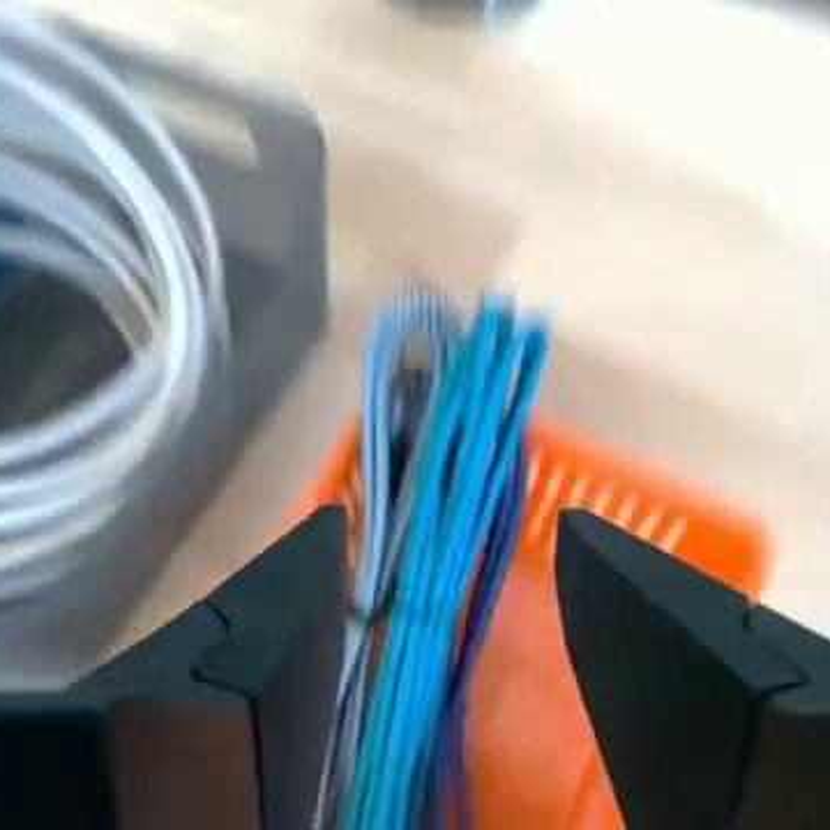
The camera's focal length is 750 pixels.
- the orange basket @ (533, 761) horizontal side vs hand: right
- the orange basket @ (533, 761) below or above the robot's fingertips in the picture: below
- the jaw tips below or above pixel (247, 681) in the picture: above
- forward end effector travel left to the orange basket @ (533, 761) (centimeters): 7.1
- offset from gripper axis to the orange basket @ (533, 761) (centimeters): 3.1 right / 11.5 down
